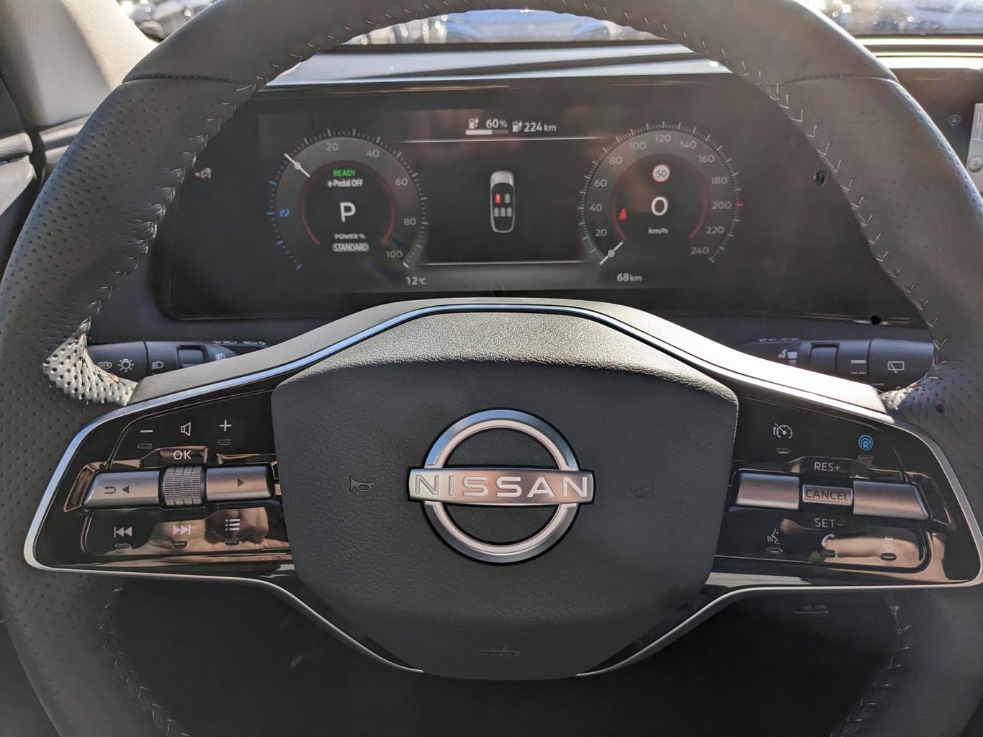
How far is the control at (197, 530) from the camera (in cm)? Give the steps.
Endpoints: (81, 536), (284, 526)
True span ~ 7.6 cm
Span in the image = sqrt((284 - 81)**2 + (536 - 526)**2) = 203 px
Focal length ~ 770 px
Distance from the camera = focal length * true span / span in the image = 770 * 7.6 / 203 = 28.8 cm
